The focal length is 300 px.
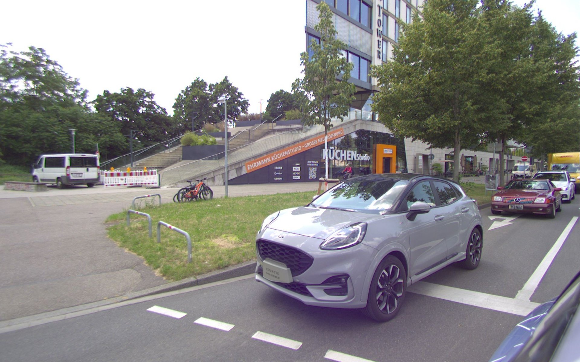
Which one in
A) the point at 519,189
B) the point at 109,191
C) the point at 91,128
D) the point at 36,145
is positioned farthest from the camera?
the point at 91,128

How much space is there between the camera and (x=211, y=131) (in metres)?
32.7

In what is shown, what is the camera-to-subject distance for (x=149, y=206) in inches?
407

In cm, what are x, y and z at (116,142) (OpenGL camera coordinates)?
(-2199, 437, -3879)

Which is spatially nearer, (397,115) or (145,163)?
(397,115)

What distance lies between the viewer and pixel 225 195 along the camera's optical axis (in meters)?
15.9

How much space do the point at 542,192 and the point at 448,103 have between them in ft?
18.3

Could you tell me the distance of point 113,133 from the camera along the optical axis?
38943 mm

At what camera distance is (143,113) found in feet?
153

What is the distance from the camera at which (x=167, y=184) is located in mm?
20212

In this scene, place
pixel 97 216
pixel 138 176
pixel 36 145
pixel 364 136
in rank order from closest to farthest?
1. pixel 97 216
2. pixel 138 176
3. pixel 36 145
4. pixel 364 136

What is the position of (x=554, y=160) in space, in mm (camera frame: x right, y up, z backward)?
(20015, 1267, -22366)

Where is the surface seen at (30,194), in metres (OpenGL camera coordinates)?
(-13.80, -0.85, -16.16)

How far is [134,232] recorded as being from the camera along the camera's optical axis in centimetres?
687

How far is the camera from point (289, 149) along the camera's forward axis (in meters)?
25.8

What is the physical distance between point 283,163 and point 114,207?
15996 mm

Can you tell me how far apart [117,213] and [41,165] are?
49.2 feet

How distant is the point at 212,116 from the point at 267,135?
2137 centimetres

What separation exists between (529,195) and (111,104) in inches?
1779

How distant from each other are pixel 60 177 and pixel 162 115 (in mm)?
33313

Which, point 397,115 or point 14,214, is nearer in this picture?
point 14,214

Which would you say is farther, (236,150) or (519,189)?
(236,150)

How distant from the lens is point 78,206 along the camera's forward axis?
11.2 metres
